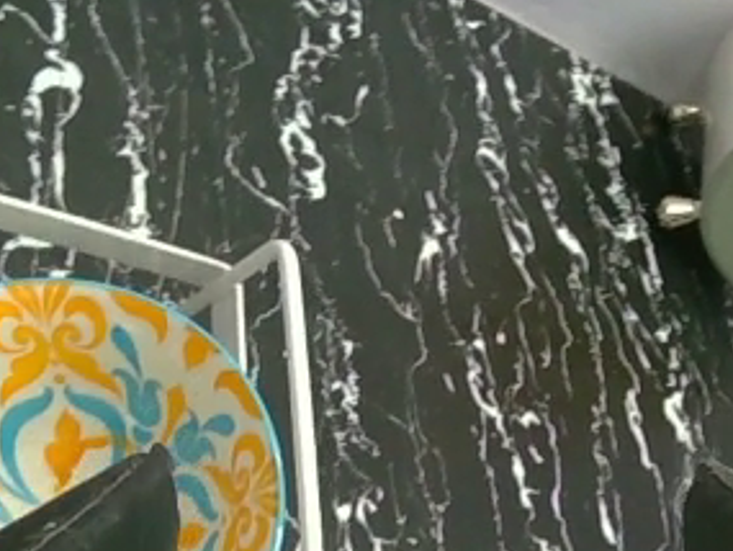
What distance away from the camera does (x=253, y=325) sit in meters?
0.444

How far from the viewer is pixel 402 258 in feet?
1.742

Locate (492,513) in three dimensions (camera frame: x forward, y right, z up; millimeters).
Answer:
(498, 64, -120)

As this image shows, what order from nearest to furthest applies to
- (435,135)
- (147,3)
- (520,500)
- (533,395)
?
(147,3)
(520,500)
(533,395)
(435,135)

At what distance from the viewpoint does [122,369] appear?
27.8 centimetres

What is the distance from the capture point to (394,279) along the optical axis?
0.522m

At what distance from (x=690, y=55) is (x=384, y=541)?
52.4cm

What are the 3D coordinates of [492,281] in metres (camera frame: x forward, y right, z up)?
(0.578, 0.073, -0.004)

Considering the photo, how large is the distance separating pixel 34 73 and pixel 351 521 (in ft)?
0.745

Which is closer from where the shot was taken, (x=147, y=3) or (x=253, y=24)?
(x=147, y=3)

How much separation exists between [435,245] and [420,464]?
13.2 cm

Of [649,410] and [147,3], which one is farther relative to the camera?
[649,410]

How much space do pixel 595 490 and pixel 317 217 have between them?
22.4 centimetres

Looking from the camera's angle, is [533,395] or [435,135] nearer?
[533,395]

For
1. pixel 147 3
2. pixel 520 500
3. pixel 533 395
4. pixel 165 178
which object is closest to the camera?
pixel 165 178

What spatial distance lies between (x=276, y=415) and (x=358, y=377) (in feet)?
0.186

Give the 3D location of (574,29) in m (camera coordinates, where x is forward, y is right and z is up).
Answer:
(0.749, 0.154, 0.180)

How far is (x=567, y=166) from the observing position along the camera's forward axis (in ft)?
2.264

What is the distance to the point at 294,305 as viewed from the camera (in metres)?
0.266

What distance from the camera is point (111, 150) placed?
0.434 metres

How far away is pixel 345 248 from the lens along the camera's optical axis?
50.6 centimetres

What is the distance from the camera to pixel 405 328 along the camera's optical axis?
511 millimetres

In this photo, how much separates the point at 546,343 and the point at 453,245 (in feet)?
0.272
